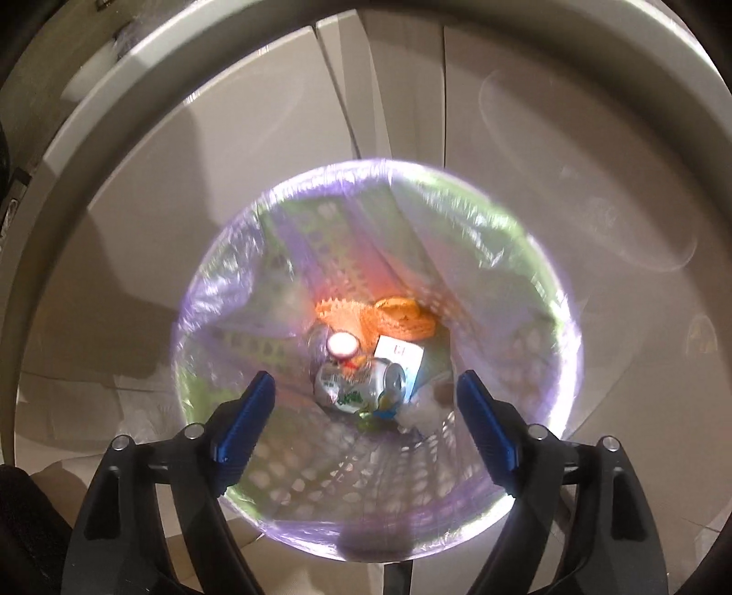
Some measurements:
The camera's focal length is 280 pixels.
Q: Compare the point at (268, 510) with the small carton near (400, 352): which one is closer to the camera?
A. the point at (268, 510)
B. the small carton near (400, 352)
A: A. the point at (268, 510)
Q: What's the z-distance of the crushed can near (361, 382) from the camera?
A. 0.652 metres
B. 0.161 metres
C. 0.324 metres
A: C. 0.324 metres
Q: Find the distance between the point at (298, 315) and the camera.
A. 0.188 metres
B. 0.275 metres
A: B. 0.275 metres
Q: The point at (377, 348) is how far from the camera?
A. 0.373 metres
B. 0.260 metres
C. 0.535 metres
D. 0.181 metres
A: A. 0.373 metres
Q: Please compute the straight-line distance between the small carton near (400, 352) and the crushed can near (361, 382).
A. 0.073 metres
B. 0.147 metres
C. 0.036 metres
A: A. 0.073 metres
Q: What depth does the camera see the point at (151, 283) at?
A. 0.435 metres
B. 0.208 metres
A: B. 0.208 metres
